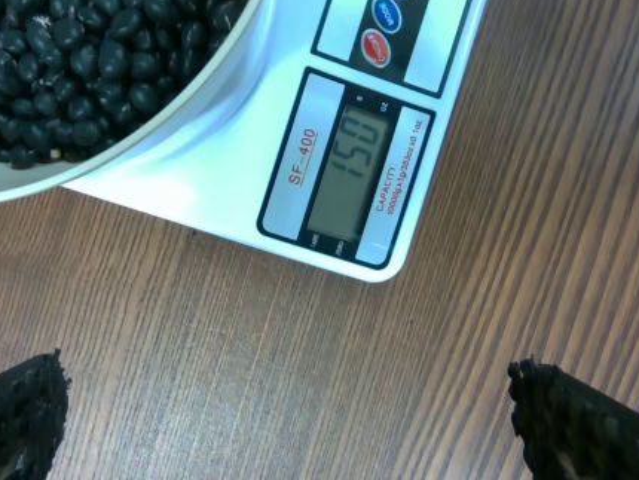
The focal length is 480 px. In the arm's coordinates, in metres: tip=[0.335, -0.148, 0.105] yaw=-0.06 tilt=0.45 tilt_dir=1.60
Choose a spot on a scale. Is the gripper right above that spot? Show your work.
Scale: at (292, 173)
Going straight down, the gripper lands at: (311, 290)
Offset right in the image: about -0.008 m
Offset up in the image: about 0.049 m
Image right, in the arm's axes = (cos(yaw), sin(yaw)) = (cos(-0.06), sin(-0.06)) = (0.998, -0.060)
Image up, in the arm's axes = (-sin(yaw), cos(yaw)) = (0.060, 0.998)
Move = offset right * image right + offset up * image up = -0.008 * (0.998, -0.060) + 0.049 * (0.060, 0.998) = (-0.005, 0.049) m
New position = tip + move = (0.335, -0.148) + (-0.005, 0.049) = (0.330, -0.099) m
Length of the move = sqrt((-0.005)^2 + 0.049^2) = 0.049 m
Lined up (within 0.02 m)? 0.049 >= 0.02, so no
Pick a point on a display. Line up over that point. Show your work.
Display: at (354, 159)
Going straight down, the gripper lands at: (311, 290)
Offset right in the image: about 0.017 m
Offset up in the image: about 0.054 m
Image right, in the arm's axes = (cos(yaw), sin(yaw)) = (cos(-0.06), sin(-0.06)) = (0.998, -0.060)
Image up, in the arm's axes = (-sin(yaw), cos(yaw)) = (0.060, 0.998)
Move = offset right * image right + offset up * image up = 0.017 * (0.998, -0.060) + 0.054 * (0.060, 0.998) = (0.020, 0.053) m
New position = tip + move = (0.335, -0.148) + (0.020, 0.053) = (0.355, -0.095) m
Length of the move = sqrt(0.020^2 + 0.053^2) = 0.057 m
Lined up before moving (within 0.02 m)? 0.057 >= 0.02, so no
